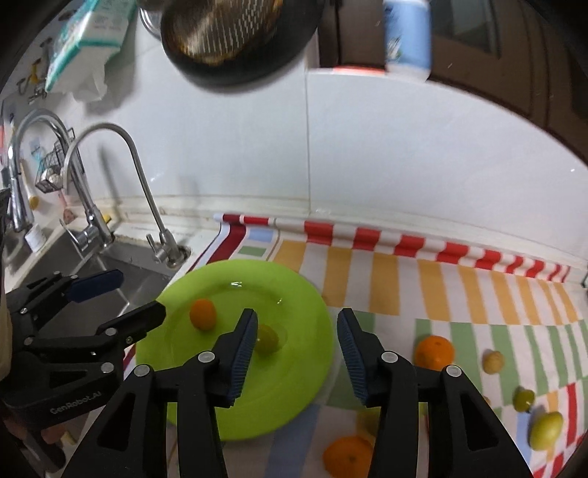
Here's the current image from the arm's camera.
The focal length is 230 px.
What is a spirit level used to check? It is used to check whether a surface is level or upright.
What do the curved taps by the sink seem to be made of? Shiny metal
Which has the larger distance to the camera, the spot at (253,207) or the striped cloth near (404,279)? The spot at (253,207)
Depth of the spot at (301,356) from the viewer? Around 200 mm
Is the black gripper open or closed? The gripper is open, with a gap between its fingers.
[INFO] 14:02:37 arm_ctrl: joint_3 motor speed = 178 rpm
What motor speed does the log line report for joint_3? 178 rpm
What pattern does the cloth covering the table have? It has multicoloured stripes.
